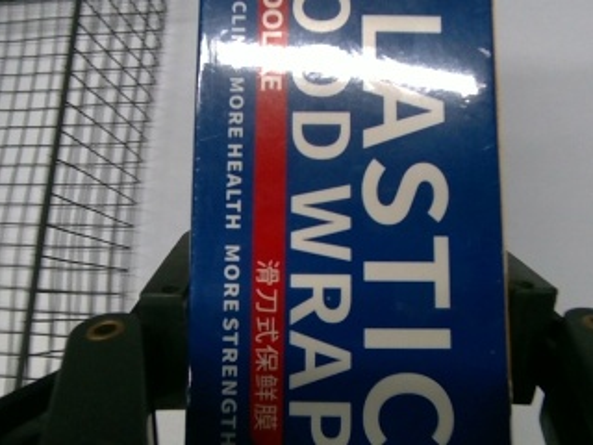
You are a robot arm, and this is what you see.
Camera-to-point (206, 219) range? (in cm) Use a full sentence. Measured from the camera, point (206, 219) is 6.8 cm away.
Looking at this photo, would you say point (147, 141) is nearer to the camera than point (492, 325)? no
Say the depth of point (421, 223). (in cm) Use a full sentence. Point (421, 223) is at a depth of 6.7 cm.
